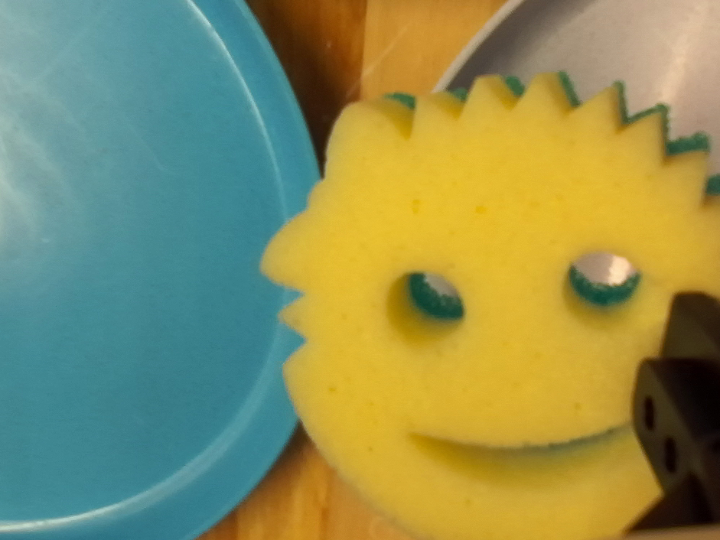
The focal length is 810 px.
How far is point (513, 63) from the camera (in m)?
0.232
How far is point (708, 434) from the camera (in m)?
0.116
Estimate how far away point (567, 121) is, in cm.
13.8
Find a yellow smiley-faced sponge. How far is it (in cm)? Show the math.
Position in the image: (507, 229)
Opposite edges: (386, 514), (613, 86)
Size in the image = √((613 − 386)² + (514 − 86)²) = 484 px
Actual size ≈ 9.4 cm
Depth = focal length × actual size / size in the image = 810 × 9.4 / 484 = 15.7 cm
